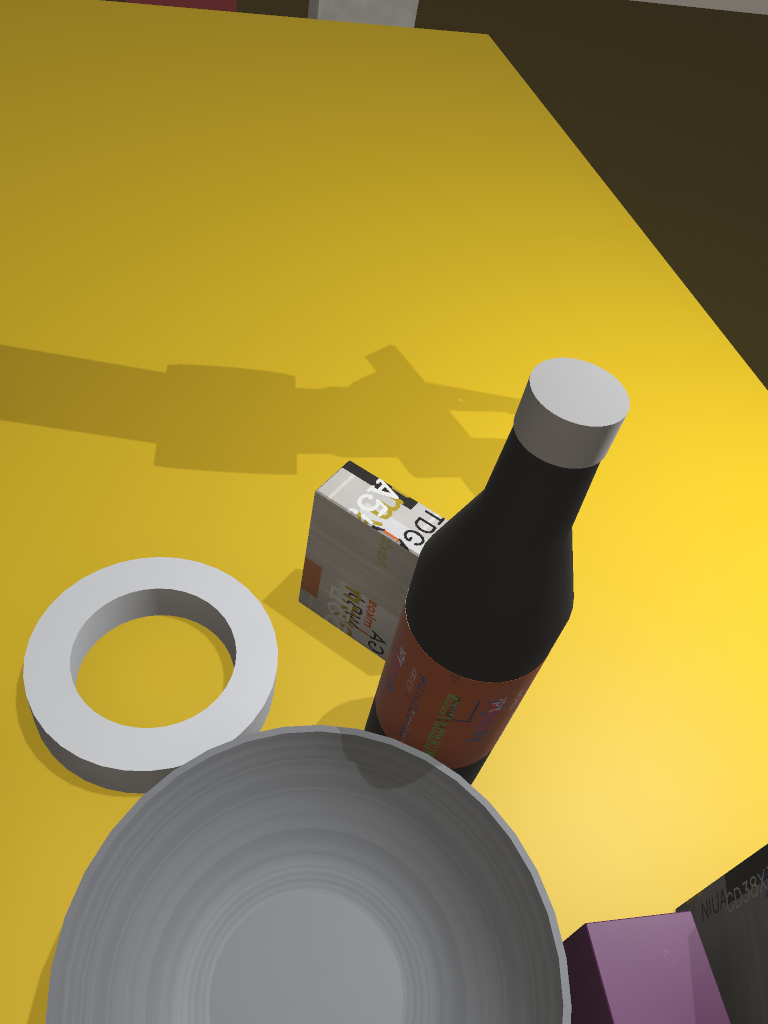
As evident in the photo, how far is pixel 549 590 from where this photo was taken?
28.3 cm

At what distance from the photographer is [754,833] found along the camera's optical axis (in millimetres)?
411

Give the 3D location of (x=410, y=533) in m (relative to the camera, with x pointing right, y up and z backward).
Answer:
(0.012, -0.010, -0.381)

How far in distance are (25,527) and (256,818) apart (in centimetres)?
21.5

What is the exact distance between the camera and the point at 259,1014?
0.323 m

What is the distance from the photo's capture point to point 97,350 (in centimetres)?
56.4

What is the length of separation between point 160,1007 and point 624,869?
21.1cm

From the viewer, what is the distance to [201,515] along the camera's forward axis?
19.10 inches

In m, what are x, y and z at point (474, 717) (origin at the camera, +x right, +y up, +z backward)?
(0.036, -0.081, -0.329)

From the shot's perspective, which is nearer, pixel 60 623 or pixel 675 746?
pixel 60 623

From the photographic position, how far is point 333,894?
356mm

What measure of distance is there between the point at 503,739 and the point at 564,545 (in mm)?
178

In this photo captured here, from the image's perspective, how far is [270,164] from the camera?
0.769 meters

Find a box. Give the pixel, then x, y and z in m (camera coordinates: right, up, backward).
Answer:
(363, 554), at (-0.010, -0.020, -0.396)

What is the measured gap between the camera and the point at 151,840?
0.326 m

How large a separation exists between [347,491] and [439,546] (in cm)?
10.3

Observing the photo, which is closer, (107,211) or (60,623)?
(60,623)

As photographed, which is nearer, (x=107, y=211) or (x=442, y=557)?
(x=442, y=557)
